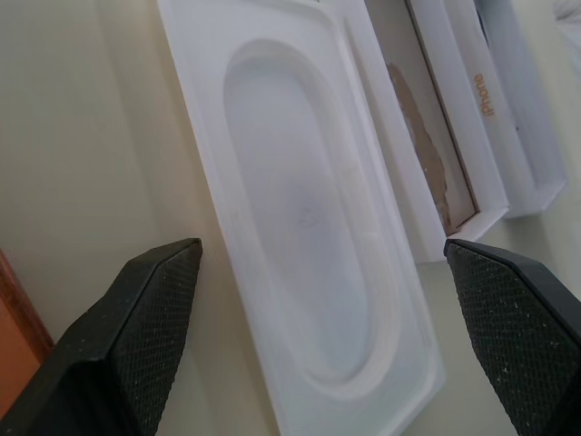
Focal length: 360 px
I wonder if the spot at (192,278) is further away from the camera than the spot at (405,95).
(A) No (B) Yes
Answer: A
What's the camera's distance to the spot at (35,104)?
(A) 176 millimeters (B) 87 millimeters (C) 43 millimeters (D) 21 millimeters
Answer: B
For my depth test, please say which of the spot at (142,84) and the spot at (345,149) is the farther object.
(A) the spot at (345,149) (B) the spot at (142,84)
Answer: A
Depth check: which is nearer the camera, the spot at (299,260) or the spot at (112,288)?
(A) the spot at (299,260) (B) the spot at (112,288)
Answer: B
